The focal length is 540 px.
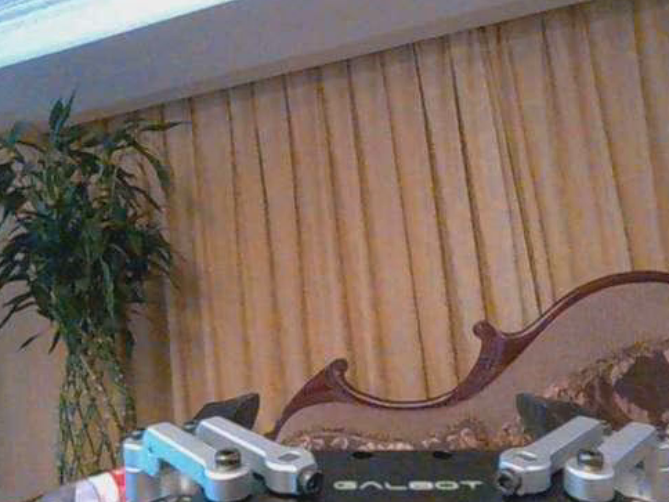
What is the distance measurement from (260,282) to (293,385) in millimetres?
546

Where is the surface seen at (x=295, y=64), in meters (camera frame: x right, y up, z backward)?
(-0.190, 0.914, -2.712)

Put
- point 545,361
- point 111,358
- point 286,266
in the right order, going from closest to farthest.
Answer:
point 545,361, point 111,358, point 286,266

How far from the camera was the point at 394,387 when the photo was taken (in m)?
2.524

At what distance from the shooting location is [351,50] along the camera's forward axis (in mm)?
2641

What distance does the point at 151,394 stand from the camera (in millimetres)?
2895

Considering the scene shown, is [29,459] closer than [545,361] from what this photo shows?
No

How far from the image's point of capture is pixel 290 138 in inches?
111.47

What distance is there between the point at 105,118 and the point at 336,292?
1642 millimetres

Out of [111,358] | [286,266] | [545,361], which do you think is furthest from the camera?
[286,266]

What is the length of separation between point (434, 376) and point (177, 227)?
1.568 meters

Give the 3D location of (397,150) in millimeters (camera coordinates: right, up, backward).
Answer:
(308, 489, -2648)

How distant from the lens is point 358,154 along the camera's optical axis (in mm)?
2708

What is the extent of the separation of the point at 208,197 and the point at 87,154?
657 millimetres

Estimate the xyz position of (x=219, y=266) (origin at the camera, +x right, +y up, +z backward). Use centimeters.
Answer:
(-60.1, -8.2, -287.0)

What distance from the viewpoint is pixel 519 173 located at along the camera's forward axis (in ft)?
8.107

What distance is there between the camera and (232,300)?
283.0 cm

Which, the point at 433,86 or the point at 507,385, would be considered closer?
the point at 507,385

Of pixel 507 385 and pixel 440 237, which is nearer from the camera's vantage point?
pixel 507 385

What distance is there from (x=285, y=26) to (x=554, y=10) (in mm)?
1270

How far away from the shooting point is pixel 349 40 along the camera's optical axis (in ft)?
8.292

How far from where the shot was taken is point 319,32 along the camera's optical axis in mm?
2417

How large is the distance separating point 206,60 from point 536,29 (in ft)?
5.069
